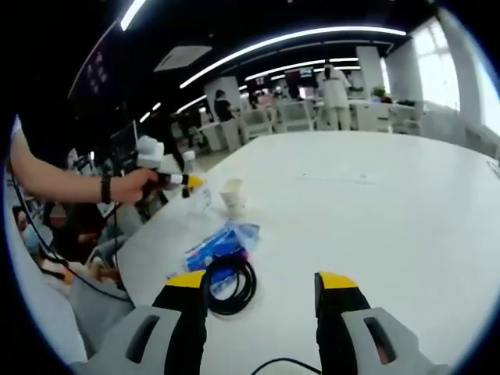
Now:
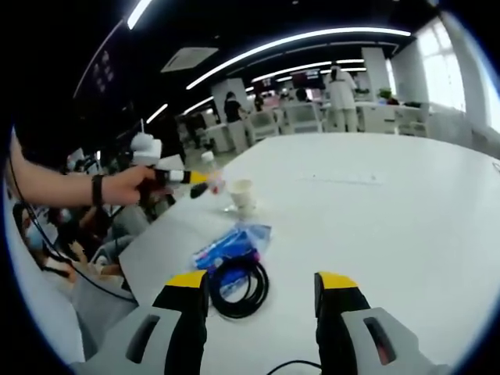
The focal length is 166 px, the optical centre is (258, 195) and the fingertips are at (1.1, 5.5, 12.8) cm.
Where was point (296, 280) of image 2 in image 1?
[284, 278]
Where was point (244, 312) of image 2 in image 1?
[232, 309]
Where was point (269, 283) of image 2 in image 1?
[256, 281]
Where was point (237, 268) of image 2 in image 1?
[226, 266]
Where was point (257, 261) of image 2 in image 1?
[245, 259]
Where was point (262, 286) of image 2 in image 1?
[249, 284]
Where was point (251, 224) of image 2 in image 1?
[241, 223]
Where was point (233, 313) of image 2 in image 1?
[222, 310]
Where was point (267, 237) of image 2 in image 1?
[255, 236]
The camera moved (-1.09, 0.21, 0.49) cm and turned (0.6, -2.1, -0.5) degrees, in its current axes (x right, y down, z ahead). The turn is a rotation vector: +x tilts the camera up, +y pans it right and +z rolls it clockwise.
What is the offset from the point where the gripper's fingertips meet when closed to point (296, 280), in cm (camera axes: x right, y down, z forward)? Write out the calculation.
Match in image 1: (284, 278)
Lens distortion: too large to triangulate
Depth by eye ≈ 24.7 cm
Right of the camera ≈ 6.4 cm
Down from the camera ≈ 14.1 cm
From the fingertips = (right, down, depth) − fingertips = (6.4, 14.1, 24.7) − (1.1, 5.5, 12.8) = (5.3, 8.6, 11.9) cm
Would closing now pinch that exact spot? no
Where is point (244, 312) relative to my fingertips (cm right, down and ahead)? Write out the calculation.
Match in image 1: (232, 309)
Lens distortion: too large to triangulate
Depth by eye ≈ 20.9 cm
Right of the camera ≈ -2.1 cm
Down from the camera ≈ 18.0 cm
From the fingertips = (right, down, depth) − fingertips = (-2.1, 18.0, 20.9) − (1.1, 5.5, 12.8) = (-3.2, 12.5, 8.1) cm
Would closing now pinch that exact spot? no
